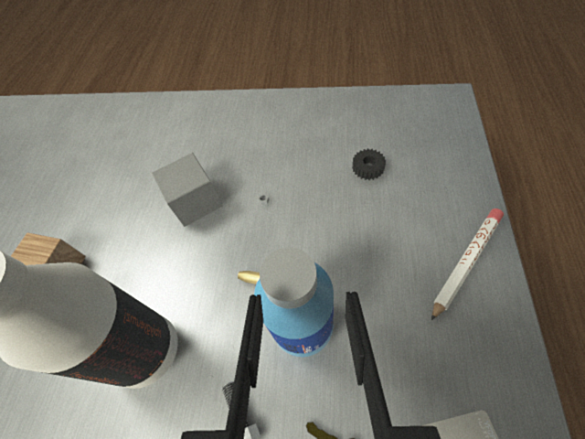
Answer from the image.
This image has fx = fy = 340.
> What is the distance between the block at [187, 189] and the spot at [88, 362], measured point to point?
154 millimeters
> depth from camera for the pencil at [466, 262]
273 millimeters
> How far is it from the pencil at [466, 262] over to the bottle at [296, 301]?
170 millimeters
